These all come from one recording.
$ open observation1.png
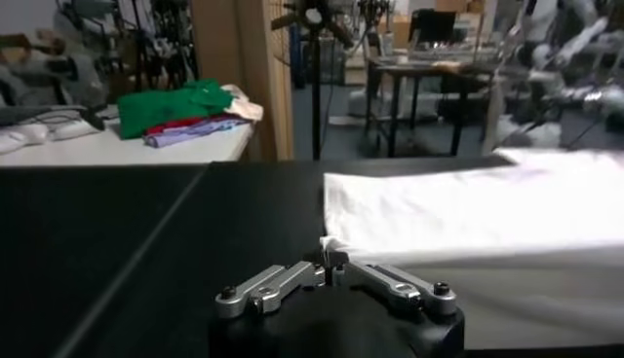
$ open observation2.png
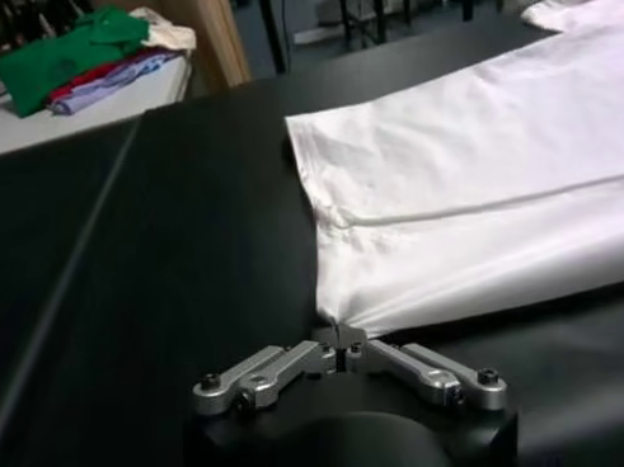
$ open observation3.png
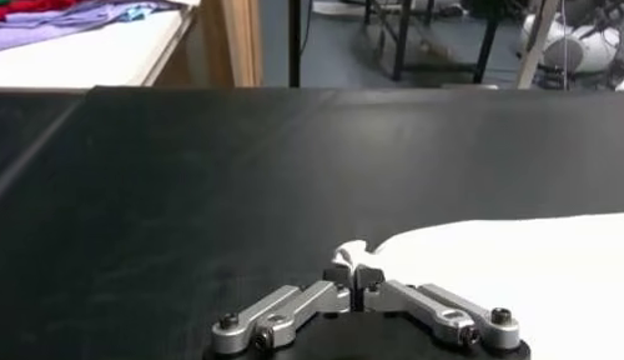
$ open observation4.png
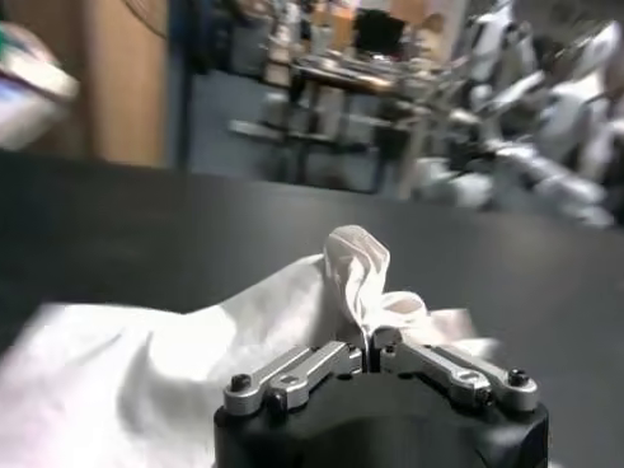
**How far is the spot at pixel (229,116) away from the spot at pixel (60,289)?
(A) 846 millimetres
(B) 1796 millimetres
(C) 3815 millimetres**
C

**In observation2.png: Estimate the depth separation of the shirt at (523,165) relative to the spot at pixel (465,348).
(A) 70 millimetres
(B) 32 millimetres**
A

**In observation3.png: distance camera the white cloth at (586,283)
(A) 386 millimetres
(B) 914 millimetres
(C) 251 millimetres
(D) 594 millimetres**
C

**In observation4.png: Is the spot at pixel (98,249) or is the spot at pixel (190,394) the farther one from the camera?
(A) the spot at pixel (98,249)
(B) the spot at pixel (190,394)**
A

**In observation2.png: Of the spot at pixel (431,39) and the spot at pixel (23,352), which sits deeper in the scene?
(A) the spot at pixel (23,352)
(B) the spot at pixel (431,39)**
B

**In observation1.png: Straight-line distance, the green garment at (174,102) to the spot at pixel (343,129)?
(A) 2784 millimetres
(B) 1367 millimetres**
A

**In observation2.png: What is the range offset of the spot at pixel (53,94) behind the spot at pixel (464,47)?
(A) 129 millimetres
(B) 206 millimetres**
B

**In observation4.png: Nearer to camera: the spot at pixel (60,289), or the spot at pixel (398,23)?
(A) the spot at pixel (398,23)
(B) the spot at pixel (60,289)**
B

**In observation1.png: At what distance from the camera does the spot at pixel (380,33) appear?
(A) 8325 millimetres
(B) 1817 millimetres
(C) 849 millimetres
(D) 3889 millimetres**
D

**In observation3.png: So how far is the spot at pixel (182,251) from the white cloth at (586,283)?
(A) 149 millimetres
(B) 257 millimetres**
B

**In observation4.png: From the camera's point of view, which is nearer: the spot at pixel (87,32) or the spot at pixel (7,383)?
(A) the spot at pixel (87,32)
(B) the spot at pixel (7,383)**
B

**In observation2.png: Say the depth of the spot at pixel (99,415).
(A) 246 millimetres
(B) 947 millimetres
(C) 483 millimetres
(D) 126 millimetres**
A

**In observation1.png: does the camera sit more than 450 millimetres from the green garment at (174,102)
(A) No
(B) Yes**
B

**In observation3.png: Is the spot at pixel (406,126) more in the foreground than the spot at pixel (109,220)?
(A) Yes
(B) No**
B

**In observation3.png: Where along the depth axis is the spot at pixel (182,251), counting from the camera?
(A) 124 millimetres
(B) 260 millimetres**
B

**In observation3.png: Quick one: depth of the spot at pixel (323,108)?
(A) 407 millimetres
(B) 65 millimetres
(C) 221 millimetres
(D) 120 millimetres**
A

